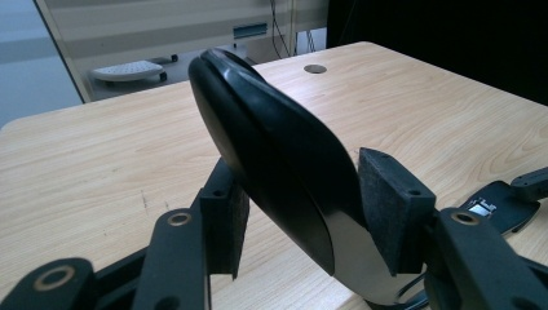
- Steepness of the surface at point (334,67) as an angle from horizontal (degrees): 0°
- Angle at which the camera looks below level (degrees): 40°
